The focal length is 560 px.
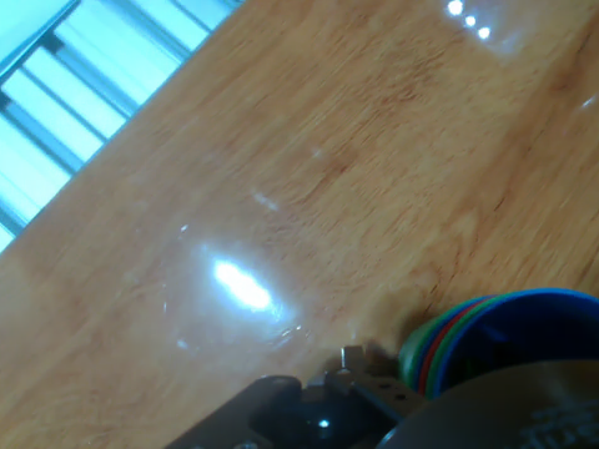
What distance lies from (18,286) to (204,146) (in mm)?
127

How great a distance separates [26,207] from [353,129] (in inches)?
7.52

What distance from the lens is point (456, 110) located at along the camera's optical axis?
1.084 ft

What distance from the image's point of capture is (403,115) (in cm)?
33.1

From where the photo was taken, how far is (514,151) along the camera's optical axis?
326 millimetres

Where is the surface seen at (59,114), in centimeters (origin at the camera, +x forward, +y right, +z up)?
(33.8, -13.9, 6.4)

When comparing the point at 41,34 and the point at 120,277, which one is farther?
the point at 41,34

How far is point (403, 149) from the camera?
0.328m

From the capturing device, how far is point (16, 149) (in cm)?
33.6

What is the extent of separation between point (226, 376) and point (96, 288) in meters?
0.087

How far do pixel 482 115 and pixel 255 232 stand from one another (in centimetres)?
15.1

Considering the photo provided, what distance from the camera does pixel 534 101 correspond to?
330mm

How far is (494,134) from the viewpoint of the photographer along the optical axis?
1.075ft

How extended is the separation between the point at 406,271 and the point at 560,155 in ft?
0.378

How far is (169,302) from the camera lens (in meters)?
0.318

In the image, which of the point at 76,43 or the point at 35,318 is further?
the point at 76,43

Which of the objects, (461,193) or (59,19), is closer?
(461,193)

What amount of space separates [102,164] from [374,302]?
174mm

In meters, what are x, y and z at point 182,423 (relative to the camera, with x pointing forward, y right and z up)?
(0.308, -0.062, -0.107)

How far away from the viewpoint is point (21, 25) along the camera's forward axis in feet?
1.122

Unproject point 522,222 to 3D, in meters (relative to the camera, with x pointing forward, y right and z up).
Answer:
(0.319, 0.128, 0.001)
